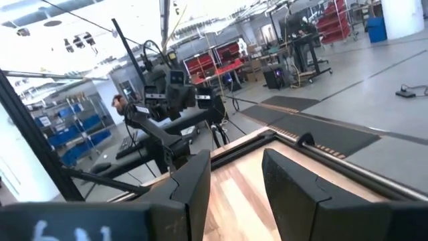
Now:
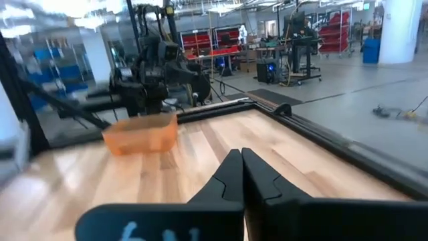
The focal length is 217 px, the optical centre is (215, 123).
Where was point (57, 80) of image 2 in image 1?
[82, 132]
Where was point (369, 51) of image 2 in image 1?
[374, 30]
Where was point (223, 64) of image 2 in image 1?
[230, 79]
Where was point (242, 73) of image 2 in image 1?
[251, 84]
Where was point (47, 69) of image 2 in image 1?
[72, 124]
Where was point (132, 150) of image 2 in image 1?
hidden
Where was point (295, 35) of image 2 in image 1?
[294, 36]
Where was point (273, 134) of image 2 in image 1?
hidden
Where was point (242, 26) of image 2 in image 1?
[240, 39]
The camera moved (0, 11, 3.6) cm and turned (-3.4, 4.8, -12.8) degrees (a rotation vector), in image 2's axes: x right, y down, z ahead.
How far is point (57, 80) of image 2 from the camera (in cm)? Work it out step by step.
Same point in image 1: (82, 132)
Lens distortion: small
Corrected for the turn = (82, 132) rotated by (3.4, -4.8, 12.8) degrees = (58, 86)
Disparity in y = 86 - 80 = 6 px, too small to triangulate
Depth by eye: about 474.5 cm
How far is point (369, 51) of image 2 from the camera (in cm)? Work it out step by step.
Same point in image 1: (374, 30)
Lens distortion: small
Corrected for the turn = (374, 30) rotated by (3.4, -4.8, 12.8) degrees = (368, 55)
Disparity in y = 55 - 51 = 4 px, too small to triangulate
Depth by eye: about 532.5 cm
